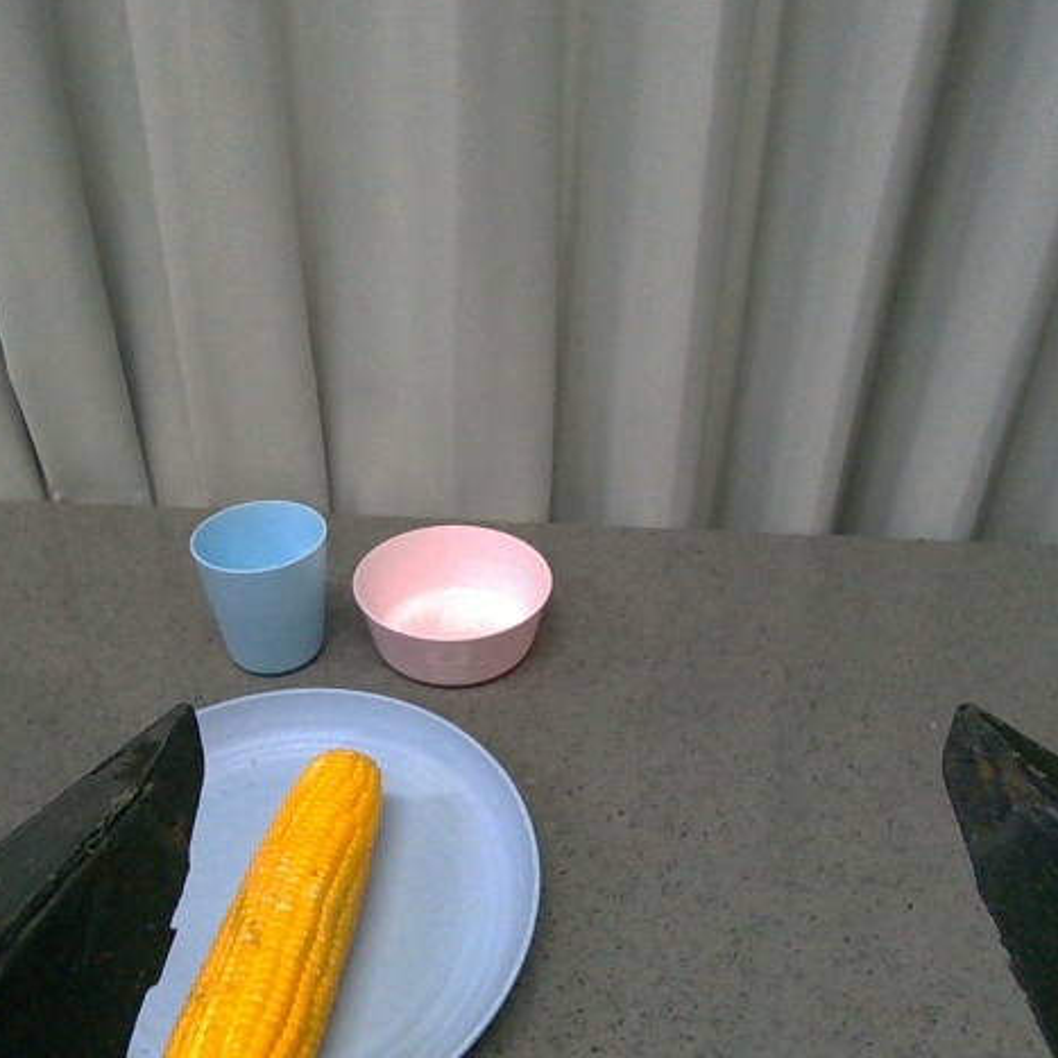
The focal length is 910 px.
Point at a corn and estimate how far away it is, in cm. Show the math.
Pixel: (279, 909)
Endpoints: (238, 893), (351, 945)
Apparent size = √((351 − 238)² + (945 − 893)²) = 124 px
Physical size ≈ 4.9 cm
Distance from the camera = focal length × physical size ÷ apparent size = 910 × 4.9 ÷ 124 = 36.0 cm
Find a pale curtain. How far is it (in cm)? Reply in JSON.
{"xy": [506, 223], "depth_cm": 58.0}
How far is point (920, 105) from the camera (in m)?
0.533
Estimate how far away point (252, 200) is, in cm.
57.3
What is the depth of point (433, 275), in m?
0.595
